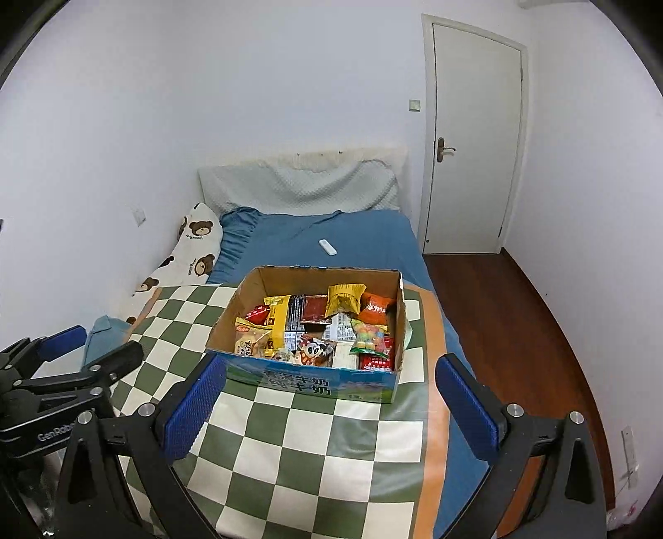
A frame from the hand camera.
Question: In this picture, how far from the camera is point <318, 450> in m? Number only.
Answer: 0.4

Question: Depth to point <356, 96>, please. Use m. Number only.
Answer: 1.4

Question: Guess how far point <436, 166> is from the lens. Use m. Number only.
Answer: 1.7

